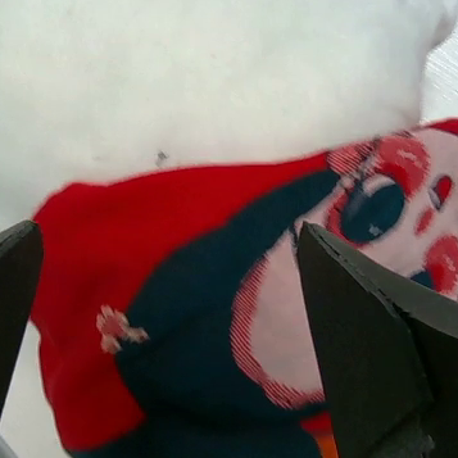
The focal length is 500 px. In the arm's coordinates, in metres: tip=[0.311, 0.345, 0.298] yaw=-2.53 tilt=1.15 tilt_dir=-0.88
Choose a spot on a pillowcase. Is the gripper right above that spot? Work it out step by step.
Pillowcase: at (190, 288)
Where the gripper would land: (210, 263)
Error right in the picture ≈ -0.010 m
Error up in the picture ≈ -0.011 m
Picture right, in the arm's axes = (cos(yaw), sin(yaw)) = (cos(-2.53), sin(-2.53)) = (-0.819, -0.574)
Picture up, in the arm's axes = (-sin(yaw), cos(yaw)) = (0.574, -0.819)
Move = error right * picture right + error up * picture up = -0.010 * (-0.819, -0.574) + (-0.011) * (0.574, -0.819) = (0.002, 0.015) m
New position = tip + move = (0.311, 0.345) + (0.002, 0.015) = (0.313, 0.360) m
Distance to move = sqrt(0.002^2 + 0.015^2) = 0.015 m
Lined up (within 0.02 m)? 0.015 < 0.02, so yes
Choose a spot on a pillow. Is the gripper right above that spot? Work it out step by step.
Pillow: at (100, 31)
Where the gripper would land: (210, 263)
Error right in the picture ≈ -0.059 m
Error up in the picture ≈ 0.123 m
Picture right, in the arm's axes = (cos(yaw), sin(yaw)) = (cos(-2.53), sin(-2.53)) = (-0.819, -0.574)
Picture up, in the arm's axes = (-sin(yaw), cos(yaw)) = (0.574, -0.819)
Move = error right * picture right + error up * picture up = -0.059 * (-0.819, -0.574) + 0.123 * (0.574, -0.819) = (0.119, -0.067) m
New position = tip + move = (0.311, 0.345) + (0.119, -0.067) = (0.430, 0.278) m
Distance to move = sqrt(0.119^2 + (-0.067)^2) = 0.137 m
Lined up (within 0.02 m)? 0.137 >= 0.02, so no
